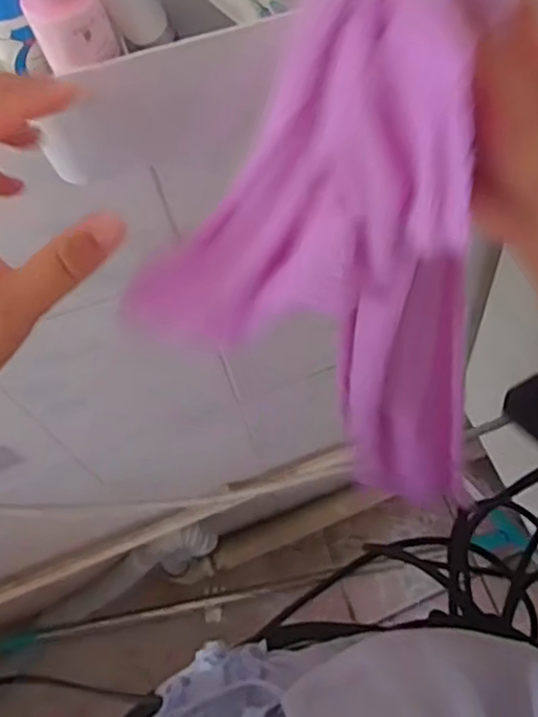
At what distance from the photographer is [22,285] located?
251 millimetres

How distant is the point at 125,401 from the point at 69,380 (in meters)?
0.071

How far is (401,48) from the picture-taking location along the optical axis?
204 millimetres

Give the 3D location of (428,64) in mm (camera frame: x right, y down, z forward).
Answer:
(54, -99, 201)

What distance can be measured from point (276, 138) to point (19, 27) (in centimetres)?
15.2

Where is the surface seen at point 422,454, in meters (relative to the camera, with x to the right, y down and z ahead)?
(0.093, 0.054, 0.397)

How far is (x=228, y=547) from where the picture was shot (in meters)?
1.305

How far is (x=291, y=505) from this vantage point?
1.273 meters

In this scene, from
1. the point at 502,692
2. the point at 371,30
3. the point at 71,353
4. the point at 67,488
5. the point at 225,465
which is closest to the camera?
the point at 371,30

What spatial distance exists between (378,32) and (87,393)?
2.117ft

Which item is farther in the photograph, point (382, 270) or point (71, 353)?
point (71, 353)

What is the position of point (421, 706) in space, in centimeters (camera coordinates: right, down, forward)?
(5.9, 12.6, 27.0)

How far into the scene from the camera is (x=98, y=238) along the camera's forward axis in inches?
10.52

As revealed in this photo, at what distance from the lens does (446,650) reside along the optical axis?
304 millimetres

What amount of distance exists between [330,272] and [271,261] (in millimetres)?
31

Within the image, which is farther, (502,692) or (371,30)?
(502,692)

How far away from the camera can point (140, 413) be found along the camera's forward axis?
83.6 cm

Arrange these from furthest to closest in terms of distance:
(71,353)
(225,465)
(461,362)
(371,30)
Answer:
(225,465), (71,353), (461,362), (371,30)

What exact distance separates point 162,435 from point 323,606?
0.571 m

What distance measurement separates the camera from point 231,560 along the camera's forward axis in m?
1.299

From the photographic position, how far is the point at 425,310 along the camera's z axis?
0.326 meters

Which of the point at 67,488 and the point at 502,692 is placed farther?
the point at 67,488

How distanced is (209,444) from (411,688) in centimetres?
67.0
